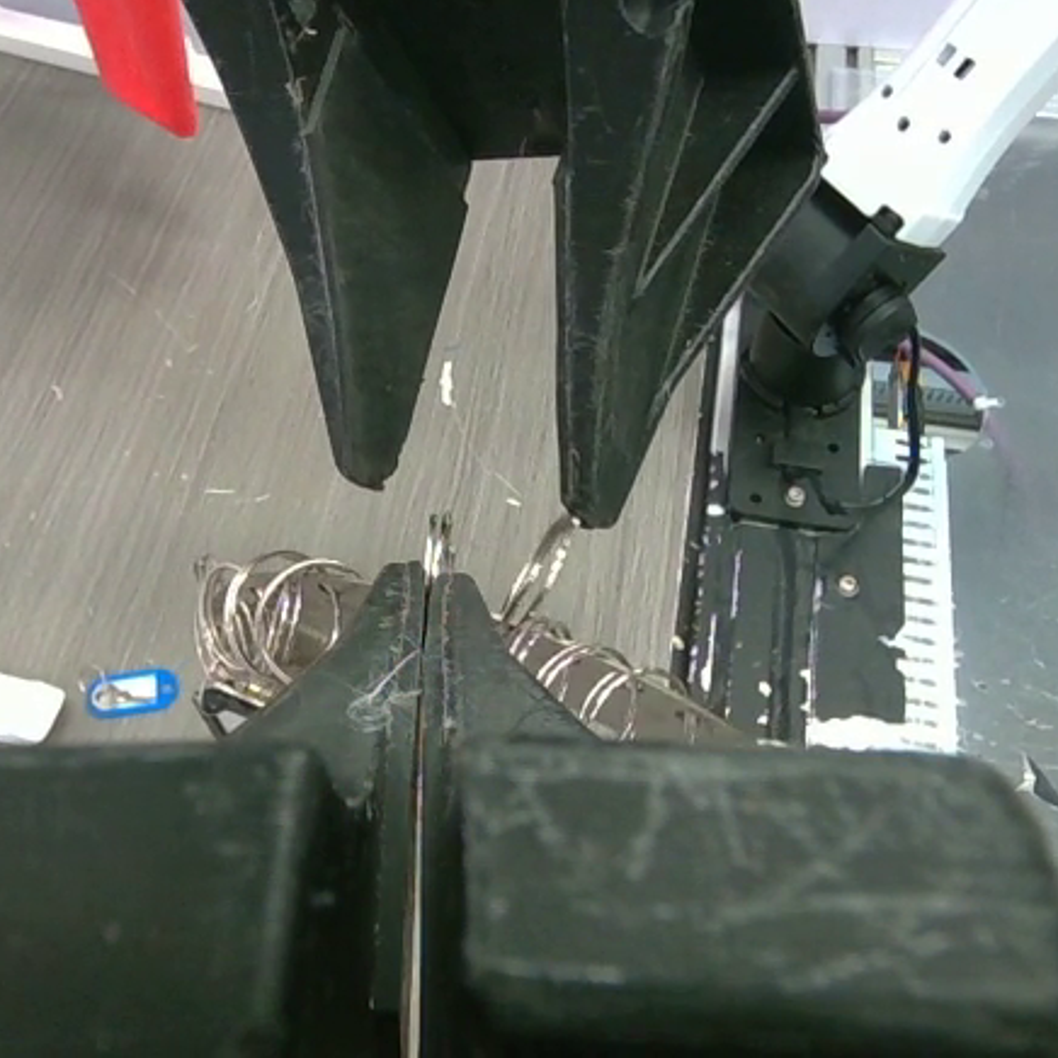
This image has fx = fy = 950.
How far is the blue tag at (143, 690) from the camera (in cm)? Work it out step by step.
Physical size ~ 4.9 cm
Opposite edges: (86, 702), (178, 683)
Size in the image = sqrt((178 - 86)**2 + (702 - 683)**2) = 94 px
Depth = focal length * physical size / size in the image = 950 * 4.9 / 94 = 49.5 cm
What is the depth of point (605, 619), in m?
0.50
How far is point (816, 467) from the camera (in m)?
0.52
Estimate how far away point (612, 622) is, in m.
0.50
